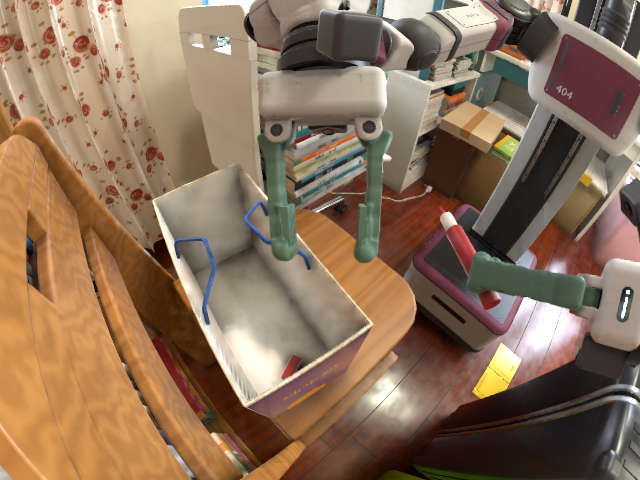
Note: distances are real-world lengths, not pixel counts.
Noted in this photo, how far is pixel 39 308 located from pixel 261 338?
36.4cm

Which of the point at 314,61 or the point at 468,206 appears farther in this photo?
the point at 468,206

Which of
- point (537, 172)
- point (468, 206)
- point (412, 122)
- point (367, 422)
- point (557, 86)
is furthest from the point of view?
point (412, 122)

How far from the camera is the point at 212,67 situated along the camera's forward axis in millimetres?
460

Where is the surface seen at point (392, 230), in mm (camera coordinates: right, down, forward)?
(319, -42, 1228)

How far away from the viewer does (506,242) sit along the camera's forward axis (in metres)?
0.81

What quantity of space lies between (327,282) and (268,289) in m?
0.22

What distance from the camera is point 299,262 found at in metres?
0.35

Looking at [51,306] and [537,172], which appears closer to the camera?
[51,306]

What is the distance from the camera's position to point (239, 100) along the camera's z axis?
45.4 centimetres

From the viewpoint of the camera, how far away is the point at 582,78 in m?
0.30

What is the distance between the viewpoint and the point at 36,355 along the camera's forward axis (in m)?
0.08

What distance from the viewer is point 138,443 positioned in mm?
112

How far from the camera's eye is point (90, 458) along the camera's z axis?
0.07 meters

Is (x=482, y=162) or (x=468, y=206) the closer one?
(x=468, y=206)

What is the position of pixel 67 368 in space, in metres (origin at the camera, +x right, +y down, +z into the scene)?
(-0.132, 0.067, 0.096)

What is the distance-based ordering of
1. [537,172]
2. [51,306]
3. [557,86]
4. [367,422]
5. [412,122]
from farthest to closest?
[412,122]
[367,422]
[537,172]
[557,86]
[51,306]

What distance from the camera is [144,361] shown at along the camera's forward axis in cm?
21.8

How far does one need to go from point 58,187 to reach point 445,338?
110.5 centimetres

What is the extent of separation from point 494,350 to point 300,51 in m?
1.12

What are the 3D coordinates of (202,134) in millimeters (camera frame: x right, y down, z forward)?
(-427, -383, 929)

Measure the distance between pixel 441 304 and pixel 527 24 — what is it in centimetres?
78.9

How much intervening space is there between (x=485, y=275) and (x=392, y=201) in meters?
1.21
